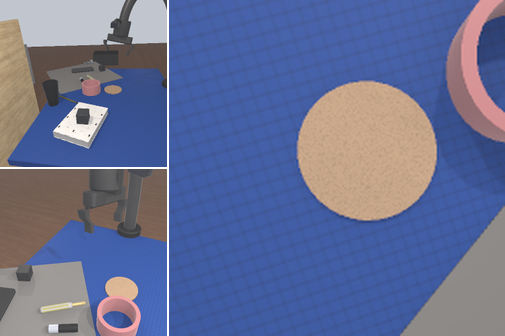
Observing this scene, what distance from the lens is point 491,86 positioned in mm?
298

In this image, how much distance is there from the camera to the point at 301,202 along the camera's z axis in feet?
1.01

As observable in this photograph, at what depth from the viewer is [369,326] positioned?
306 mm

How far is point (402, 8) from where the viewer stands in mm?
301

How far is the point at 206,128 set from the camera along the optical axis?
1.017 feet
